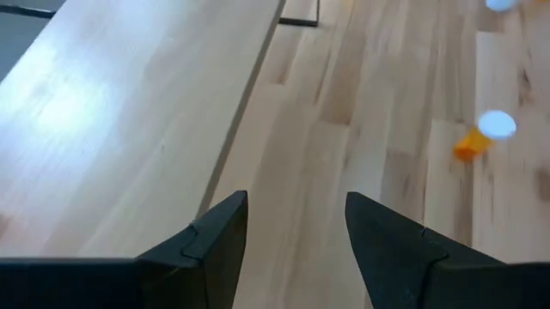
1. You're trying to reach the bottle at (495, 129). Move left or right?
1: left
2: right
2
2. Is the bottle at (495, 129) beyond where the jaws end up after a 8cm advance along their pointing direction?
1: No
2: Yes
2
